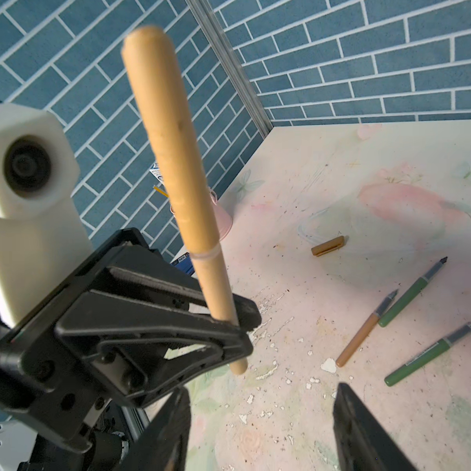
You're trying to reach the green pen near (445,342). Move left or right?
right
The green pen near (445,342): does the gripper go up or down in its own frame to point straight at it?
down
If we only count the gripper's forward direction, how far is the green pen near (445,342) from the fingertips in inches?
6.4
